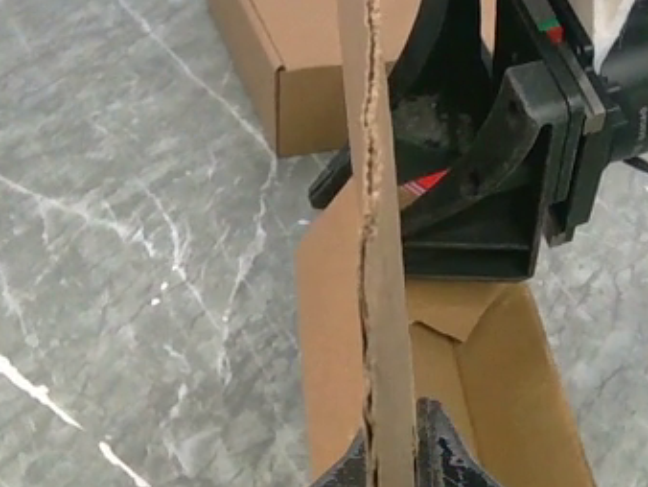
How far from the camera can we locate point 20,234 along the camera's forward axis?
40.8cm

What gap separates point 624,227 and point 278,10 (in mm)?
242

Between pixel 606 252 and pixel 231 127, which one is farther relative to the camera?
pixel 231 127

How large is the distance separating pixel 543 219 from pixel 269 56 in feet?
0.712

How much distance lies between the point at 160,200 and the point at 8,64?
16.1 cm

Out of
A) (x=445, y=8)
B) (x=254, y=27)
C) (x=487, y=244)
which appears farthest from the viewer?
(x=254, y=27)

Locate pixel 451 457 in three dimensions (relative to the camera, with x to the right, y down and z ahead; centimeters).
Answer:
(1.9, 3.2, 10.8)

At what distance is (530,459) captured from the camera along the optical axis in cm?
28.4

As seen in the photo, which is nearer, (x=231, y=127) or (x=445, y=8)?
(x=445, y=8)

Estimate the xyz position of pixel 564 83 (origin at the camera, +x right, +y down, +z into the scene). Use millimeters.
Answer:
(72, -48, 224)

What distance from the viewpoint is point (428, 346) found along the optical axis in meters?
0.324

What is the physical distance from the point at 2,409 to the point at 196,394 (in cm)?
8.0

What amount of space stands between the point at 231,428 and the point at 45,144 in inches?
8.72

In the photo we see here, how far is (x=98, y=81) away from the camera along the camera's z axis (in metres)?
0.508

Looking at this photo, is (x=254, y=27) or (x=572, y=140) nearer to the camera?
(x=572, y=140)

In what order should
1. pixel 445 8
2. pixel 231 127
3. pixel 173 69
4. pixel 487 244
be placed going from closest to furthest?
1. pixel 445 8
2. pixel 487 244
3. pixel 231 127
4. pixel 173 69

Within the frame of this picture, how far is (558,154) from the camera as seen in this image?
0.776ft

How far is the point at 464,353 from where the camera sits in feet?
1.067

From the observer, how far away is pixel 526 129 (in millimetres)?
224

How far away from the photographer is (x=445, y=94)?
0.288m

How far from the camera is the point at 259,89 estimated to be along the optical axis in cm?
46.5

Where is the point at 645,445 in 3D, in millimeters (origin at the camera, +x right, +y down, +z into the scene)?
(151, 95, 331)

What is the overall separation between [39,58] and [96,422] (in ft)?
0.933
